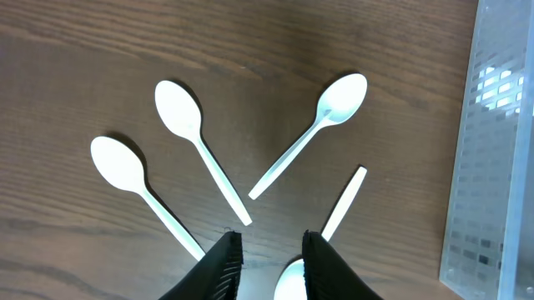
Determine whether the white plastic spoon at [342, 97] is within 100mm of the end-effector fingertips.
No
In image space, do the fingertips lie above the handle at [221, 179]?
No.
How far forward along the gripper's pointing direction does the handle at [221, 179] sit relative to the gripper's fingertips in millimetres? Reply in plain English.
Estimated 165mm.
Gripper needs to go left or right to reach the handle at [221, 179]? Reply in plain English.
Left, no doubt.
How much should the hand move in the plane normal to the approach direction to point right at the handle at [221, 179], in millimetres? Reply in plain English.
Move the gripper 49mm to the left and 77mm down.
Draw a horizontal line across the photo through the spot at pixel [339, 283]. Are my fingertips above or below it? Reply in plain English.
The fingertips appear above the spot at pixel [339, 283] in the photo.
